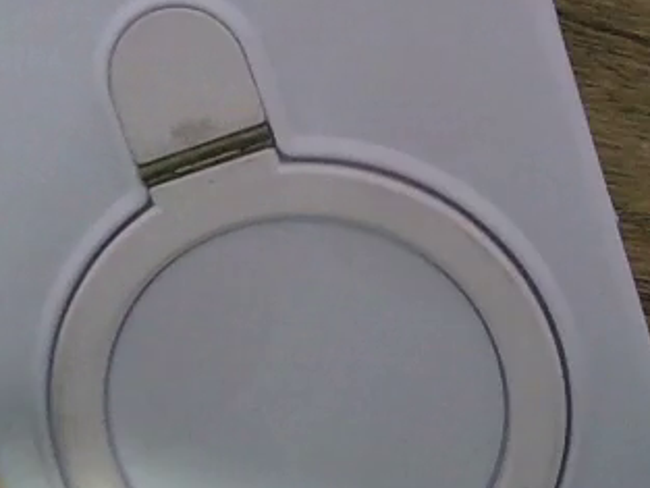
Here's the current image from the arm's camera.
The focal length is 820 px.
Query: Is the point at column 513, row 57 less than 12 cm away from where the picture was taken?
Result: Yes
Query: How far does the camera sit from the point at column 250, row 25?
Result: About 8.1 cm.
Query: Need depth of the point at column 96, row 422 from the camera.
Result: It's about 9.3 cm away.
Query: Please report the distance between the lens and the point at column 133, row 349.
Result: Depth: 9.1 cm.
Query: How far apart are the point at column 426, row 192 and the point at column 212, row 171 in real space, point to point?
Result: Around 2.2 cm, point to point.
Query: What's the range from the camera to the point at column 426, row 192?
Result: It's about 8.3 cm away.
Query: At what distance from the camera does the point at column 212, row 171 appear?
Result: Around 8.4 cm.
